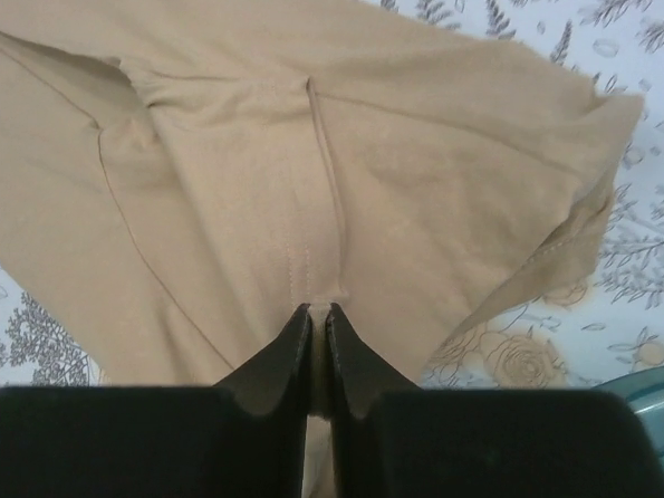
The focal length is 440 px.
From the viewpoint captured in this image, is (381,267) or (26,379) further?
(26,379)

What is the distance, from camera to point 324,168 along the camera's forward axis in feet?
0.671

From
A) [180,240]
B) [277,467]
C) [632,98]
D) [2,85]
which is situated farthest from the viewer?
[2,85]

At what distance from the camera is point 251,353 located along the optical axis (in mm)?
226

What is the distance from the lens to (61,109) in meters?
0.266

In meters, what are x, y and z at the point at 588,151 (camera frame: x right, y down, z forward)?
(0.102, -0.039, 0.175)

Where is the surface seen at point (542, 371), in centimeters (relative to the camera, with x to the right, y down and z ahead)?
(9.4, 5.5, 19.6)

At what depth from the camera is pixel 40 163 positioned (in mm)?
267

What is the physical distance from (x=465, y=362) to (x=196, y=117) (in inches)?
6.82

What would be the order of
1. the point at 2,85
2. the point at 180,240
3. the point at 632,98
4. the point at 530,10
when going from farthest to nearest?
the point at 2,85 > the point at 180,240 > the point at 530,10 > the point at 632,98

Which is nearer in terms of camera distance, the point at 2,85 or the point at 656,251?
the point at 656,251

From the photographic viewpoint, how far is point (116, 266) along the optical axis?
24.9 centimetres

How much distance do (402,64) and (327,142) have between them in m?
0.050

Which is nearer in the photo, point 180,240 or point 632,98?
point 632,98

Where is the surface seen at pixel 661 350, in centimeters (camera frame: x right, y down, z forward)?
(14.0, 4.3, 18.6)

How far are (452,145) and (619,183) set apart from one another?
7.5 cm

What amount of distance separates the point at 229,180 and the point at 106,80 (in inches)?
4.67

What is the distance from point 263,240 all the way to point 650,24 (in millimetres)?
196

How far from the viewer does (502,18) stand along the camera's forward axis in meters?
0.211

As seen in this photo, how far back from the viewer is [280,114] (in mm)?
209

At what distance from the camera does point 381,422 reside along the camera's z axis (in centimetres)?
3.2

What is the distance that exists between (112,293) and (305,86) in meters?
0.158

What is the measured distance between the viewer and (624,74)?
0.197 metres
